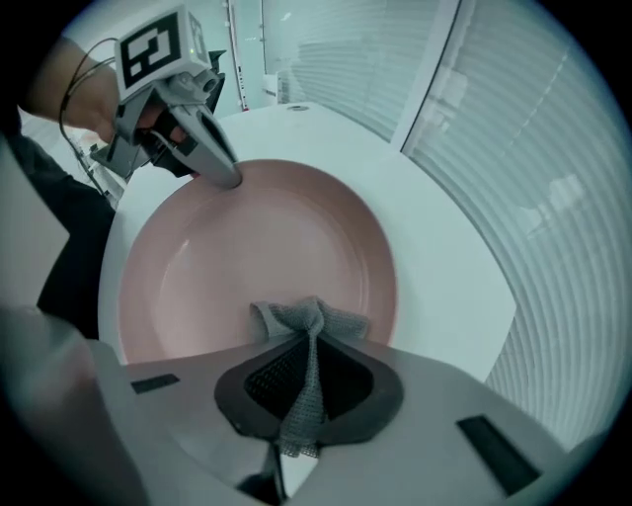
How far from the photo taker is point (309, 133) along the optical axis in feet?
0.84

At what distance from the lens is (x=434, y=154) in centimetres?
21.3

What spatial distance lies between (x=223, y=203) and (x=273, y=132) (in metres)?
0.22

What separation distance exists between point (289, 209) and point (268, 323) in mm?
115

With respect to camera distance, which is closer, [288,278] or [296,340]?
[296,340]

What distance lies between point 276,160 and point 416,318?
8.54 inches

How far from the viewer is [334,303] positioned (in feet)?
0.41

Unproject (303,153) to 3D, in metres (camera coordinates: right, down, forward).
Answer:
(-0.022, -0.170, 0.223)

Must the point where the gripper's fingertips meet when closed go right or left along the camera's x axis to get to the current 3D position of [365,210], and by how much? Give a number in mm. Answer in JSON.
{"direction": "right", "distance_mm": 51}

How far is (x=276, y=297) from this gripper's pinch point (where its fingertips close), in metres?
0.04

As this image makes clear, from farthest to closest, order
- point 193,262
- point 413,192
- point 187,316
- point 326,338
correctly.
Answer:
point 413,192 > point 193,262 > point 187,316 > point 326,338

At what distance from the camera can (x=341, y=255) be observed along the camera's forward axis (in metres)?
0.14

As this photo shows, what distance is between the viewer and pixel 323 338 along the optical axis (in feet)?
0.31

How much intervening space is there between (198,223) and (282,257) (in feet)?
0.38

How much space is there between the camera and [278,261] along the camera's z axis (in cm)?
14.0

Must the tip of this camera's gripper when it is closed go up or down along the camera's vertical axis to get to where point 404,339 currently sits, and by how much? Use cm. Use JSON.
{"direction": "down", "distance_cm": 2.4}

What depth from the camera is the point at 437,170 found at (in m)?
0.22

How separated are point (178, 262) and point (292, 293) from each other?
0.14 meters

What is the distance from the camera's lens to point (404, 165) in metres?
0.22

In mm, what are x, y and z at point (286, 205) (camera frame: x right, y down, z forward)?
(-33, -54, 157)

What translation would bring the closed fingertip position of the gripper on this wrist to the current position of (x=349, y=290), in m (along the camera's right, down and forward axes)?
(0.035, -0.022, 0.022)

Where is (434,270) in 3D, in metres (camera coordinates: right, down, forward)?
(0.132, 0.018, 0.141)

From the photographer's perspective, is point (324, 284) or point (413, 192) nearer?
point (324, 284)

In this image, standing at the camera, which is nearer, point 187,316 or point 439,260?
point 187,316

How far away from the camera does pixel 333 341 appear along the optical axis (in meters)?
0.09

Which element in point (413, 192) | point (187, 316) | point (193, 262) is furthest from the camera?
point (413, 192)

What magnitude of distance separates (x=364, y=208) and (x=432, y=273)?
0.10m
